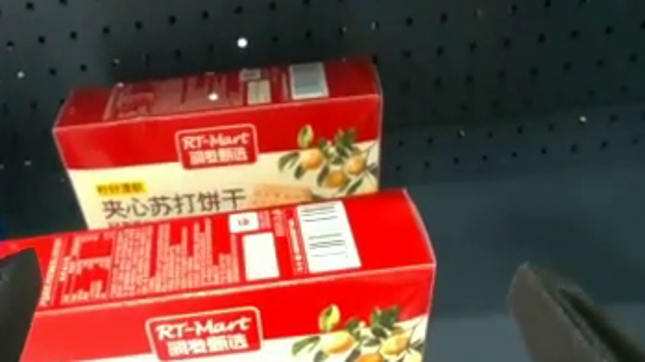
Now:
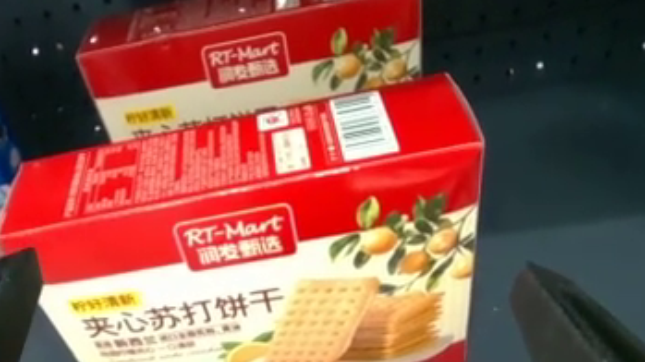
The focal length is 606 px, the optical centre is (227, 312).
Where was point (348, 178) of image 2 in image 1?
[312, 288]
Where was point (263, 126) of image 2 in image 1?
[235, 227]
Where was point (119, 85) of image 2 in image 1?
[93, 159]
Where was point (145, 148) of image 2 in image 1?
[120, 239]
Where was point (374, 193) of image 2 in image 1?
[335, 301]
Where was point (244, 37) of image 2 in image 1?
[217, 126]
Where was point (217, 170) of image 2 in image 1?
[190, 271]
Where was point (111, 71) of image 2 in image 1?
[86, 145]
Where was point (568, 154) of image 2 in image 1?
[507, 243]
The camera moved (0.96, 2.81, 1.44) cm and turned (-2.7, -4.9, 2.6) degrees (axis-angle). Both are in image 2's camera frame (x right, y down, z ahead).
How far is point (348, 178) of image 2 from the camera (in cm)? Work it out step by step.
Same point in image 1: (312, 288)
Lens distortion: small
Without the rotation = (312, 288) rotated by (2.7, 4.9, -2.6) degrees = (364, 254)
Shift in y = 254 - 178 = 76 px
Pixels from centre = 254 - 312 = -58 px
Depth = (focal length * move down - pixels from centre * move ahead) / shift = (606 * 2.81 - (-58) * 1.44) / 76 = (1702.86 - (-83.52)) / 76 = 1786.38 / 76 = 23.5 cm
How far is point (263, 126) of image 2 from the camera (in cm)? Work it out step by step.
Same point in image 1: (235, 227)
Lens distortion: small
Without the rotation = (235, 227) rotated by (2.7, 4.9, -2.6) degrees = (283, 196)
Shift in y = 196 - 126 = 70 px
Pixels from centre = 196 - 312 = -116 px
Depth = (focal length * move down - pixels from centre * move ahead) / shift = (606 * 2.81 - (-116) * 1.44) / 70 = (1702.86 - (-167.04)) / 70 = 1869.9 / 70 = 26.7 cm
